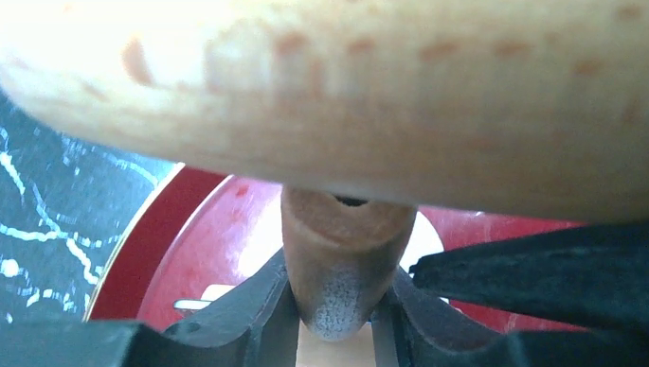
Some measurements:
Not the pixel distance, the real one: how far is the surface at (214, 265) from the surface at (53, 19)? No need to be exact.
Just about 161 millimeters.
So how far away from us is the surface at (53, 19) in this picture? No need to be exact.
Around 41 millimeters.
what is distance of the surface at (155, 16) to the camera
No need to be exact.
That's 39 millimeters.
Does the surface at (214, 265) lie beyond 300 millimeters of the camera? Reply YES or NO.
NO
